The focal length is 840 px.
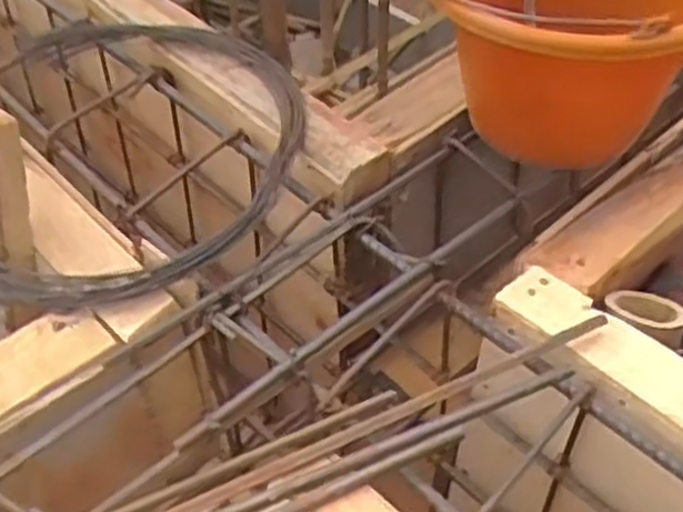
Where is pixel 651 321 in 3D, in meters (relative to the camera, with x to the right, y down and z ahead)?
(0.240, 0.051, 0.660)

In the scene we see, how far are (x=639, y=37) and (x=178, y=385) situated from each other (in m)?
0.460

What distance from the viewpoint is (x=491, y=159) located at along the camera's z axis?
0.750m

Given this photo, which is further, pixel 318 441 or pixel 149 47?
pixel 149 47

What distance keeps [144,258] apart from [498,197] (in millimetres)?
338

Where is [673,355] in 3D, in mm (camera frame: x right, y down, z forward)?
(240, 72, 615)

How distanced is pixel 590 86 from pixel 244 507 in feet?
1.244

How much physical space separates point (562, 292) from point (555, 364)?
0.066 metres

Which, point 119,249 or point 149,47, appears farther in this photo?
point 149,47

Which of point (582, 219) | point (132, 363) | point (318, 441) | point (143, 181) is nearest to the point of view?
point (318, 441)

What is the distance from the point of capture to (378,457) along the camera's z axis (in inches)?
21.64

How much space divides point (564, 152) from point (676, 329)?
0.576 feet

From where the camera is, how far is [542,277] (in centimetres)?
66.8

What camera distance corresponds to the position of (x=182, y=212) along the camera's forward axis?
3.178 ft

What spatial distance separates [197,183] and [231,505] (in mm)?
476

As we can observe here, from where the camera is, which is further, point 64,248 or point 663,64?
point 64,248

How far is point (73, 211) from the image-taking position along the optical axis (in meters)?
0.681

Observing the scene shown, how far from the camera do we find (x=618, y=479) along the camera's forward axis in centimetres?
67.2

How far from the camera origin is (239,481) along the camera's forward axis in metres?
0.530

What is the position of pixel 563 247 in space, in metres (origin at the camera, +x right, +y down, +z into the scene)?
(0.181, -0.007, 0.696)

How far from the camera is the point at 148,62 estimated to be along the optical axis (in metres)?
0.808

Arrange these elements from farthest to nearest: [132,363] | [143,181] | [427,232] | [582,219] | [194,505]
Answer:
[143,181] → [427,232] → [582,219] → [132,363] → [194,505]

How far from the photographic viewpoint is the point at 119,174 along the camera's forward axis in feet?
3.391
